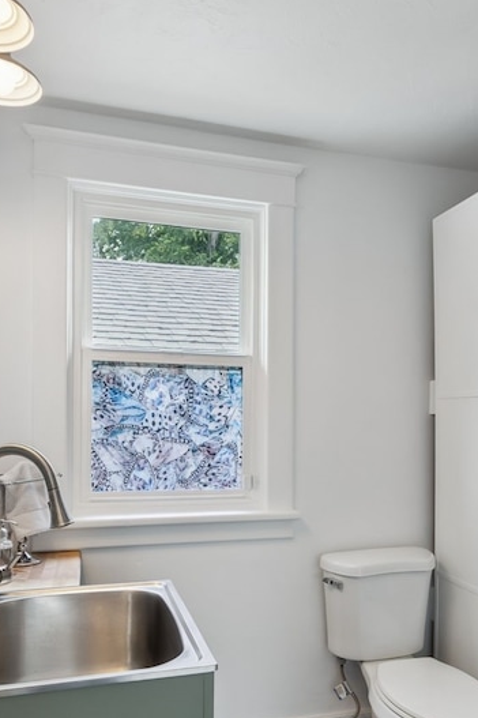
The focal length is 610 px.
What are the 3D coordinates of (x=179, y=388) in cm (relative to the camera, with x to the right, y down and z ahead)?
(-23, 12, 241)

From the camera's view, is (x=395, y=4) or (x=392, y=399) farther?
(x=392, y=399)

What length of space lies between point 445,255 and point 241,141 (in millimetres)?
929

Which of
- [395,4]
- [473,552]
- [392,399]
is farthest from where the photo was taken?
[392,399]

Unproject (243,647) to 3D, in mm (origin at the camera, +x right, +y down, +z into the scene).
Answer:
(17, 1120, 2273)

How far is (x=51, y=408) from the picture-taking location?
2.20 metres

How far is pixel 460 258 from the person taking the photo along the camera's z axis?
237 centimetres

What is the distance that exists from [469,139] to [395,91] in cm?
49

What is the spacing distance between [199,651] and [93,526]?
1062mm

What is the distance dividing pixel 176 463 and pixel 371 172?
57.1 inches

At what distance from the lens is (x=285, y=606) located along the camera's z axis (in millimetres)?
2330

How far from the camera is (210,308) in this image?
246 cm

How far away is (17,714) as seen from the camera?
101 cm

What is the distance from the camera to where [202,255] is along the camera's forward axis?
248 cm

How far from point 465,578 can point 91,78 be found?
218 centimetres

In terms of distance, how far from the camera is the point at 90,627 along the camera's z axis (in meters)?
1.53

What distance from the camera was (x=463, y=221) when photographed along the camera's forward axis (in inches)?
92.7

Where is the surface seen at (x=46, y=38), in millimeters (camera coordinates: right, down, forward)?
(-548, -917, 1923)

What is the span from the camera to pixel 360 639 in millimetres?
2171

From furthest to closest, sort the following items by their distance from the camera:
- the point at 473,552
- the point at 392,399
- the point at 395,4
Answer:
the point at 392,399 > the point at 473,552 > the point at 395,4

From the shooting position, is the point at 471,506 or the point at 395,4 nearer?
the point at 395,4

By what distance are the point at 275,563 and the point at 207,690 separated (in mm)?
1281
